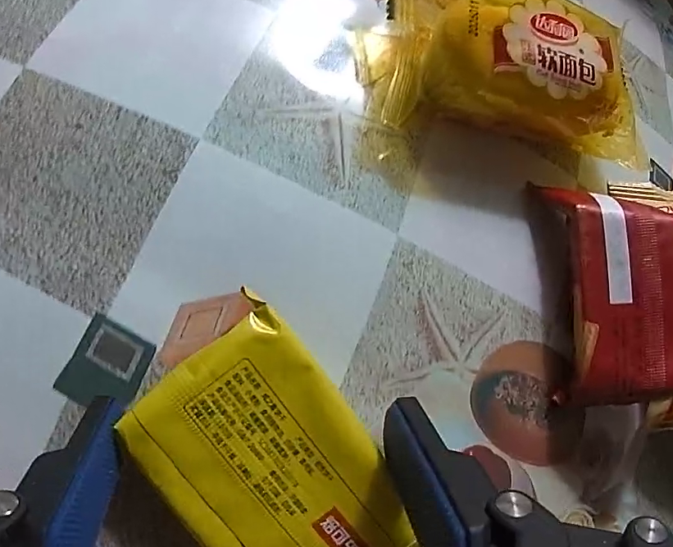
**Question:** What's the depth to the tabletop near (x=106, y=173)?
**Answer:** Its depth is about 5.2 inches.

**Question:** Could you estimate how far the yellow packet near (x=267, y=473) is from the camera?
**Answer:** Looks like 4.3 inches.

**Question:** What is the depth value of the red packet near (x=627, y=305)?
**Answer:** The camera is 5.7 inches from the red packet near (x=627, y=305).

**Question:** What's the length of the vector from the tabletop near (x=106, y=173) to the spot at (x=300, y=226)?
**Answer:** approx 2.3 inches

**Question:** Which one is farther, camera-wise: the spot at (x=529, y=278) or the spot at (x=147, y=493)?
**Answer:** The more distant is the spot at (x=529, y=278).

**Question:** How far is the spot at (x=563, y=275) from where the picture was taken?
**Answer:** Its depth is about 6.8 inches.

**Question:** how far between the yellow packet near (x=267, y=473) and the red packet near (x=627, y=305)
**Answer:** I'd say 4.8 inches.

